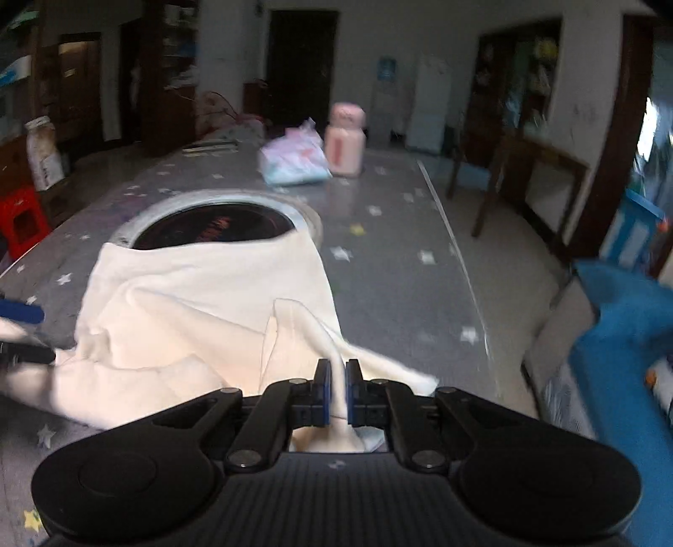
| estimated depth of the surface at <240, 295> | 30.2 centimetres |
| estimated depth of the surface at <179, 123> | 312.1 centimetres |
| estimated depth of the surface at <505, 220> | 234.0 centimetres |
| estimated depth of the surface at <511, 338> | 124.9 centimetres |
